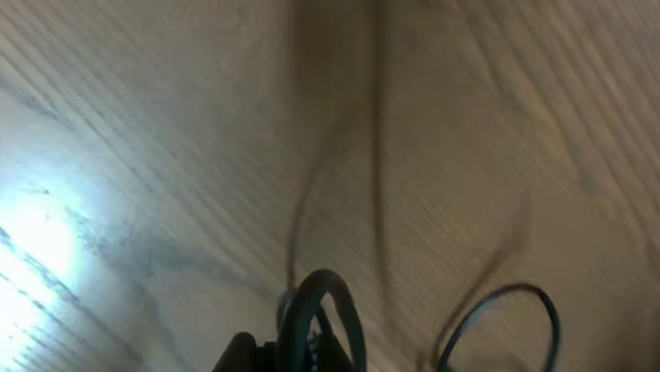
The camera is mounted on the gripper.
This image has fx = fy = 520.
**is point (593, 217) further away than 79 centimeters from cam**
no

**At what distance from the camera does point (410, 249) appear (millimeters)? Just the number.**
329

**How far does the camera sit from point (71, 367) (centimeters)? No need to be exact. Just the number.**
29

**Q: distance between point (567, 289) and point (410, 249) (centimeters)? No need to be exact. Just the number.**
12

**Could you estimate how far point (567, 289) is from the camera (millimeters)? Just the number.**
367

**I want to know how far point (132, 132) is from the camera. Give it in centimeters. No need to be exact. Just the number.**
27

